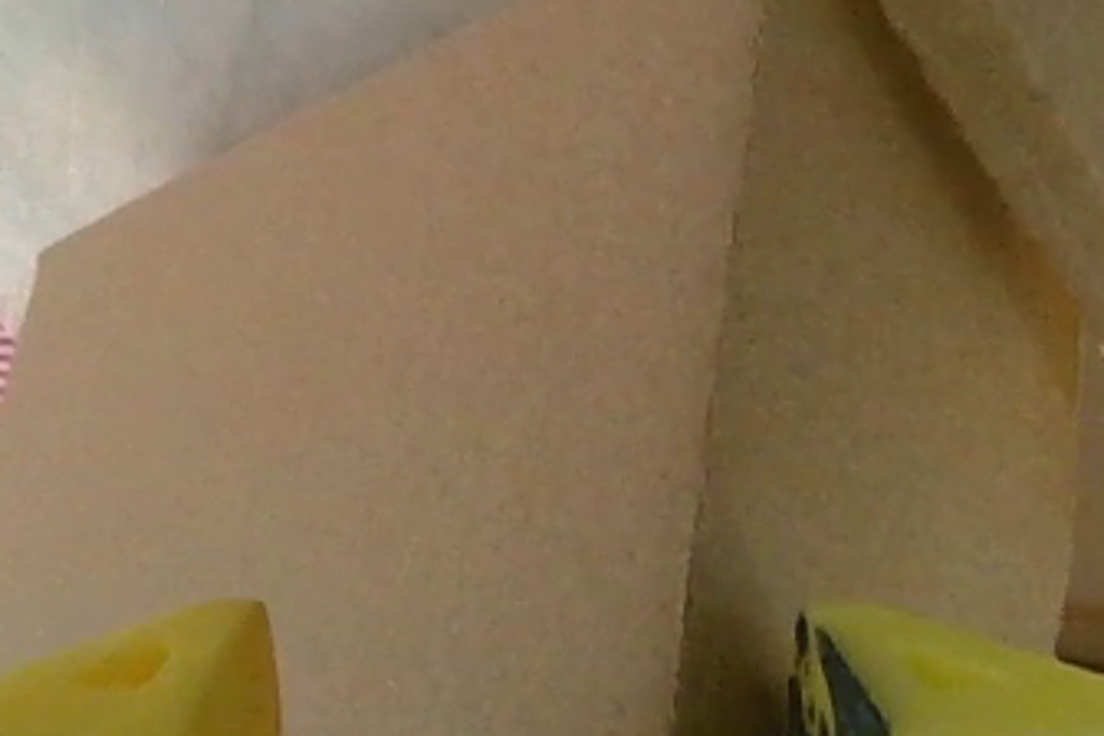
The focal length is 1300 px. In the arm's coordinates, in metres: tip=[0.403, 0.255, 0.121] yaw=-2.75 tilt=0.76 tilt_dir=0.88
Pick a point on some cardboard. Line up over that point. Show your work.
Cardboard: at (639, 326)
Going straight down, the gripper lands at: (718, 447)
Offset right in the image ≈ -0.014 m
Offset up in the image ≈ -0.002 m
Image right, in the arm's axes = (cos(yaw), sin(yaw)) = (cos(-2.75), sin(-2.75)) = (-0.924, -0.382)
Image up, in the arm's axes = (-sin(yaw), cos(yaw)) = (0.382, -0.924)
Move = offset right * image right + offset up * image up = -0.014 * (-0.924, -0.382) + (-0.002) * (0.382, -0.924) = (0.012, 0.007) m
Goal = tip + move = (0.403, 0.255) + (0.012, 0.007) = (0.415, 0.262) m
Length of the move = sqrt(0.012^2 + 0.007^2) = 0.014 m
Lined up already (within 0.02 m)? 0.014 < 0.02, so yes
